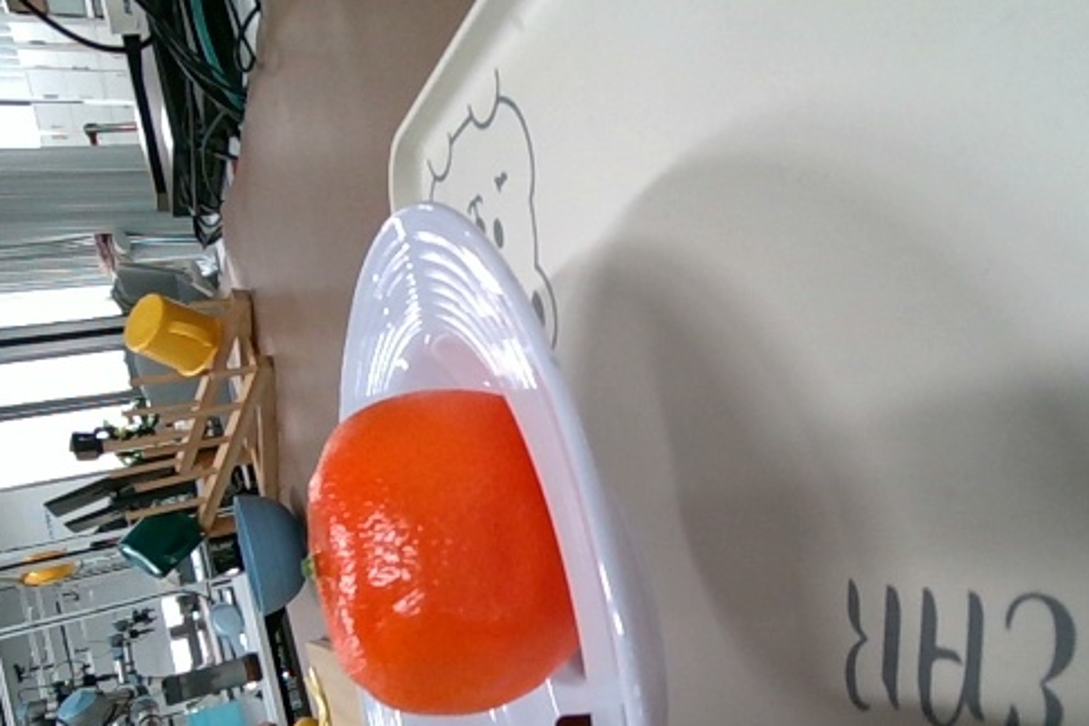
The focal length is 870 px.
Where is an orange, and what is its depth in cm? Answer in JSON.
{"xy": [436, 567], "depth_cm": 17.0}
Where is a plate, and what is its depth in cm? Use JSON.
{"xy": [441, 318], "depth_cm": 20.6}
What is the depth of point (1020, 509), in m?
0.148
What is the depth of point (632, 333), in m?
0.246
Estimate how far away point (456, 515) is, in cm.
17.2
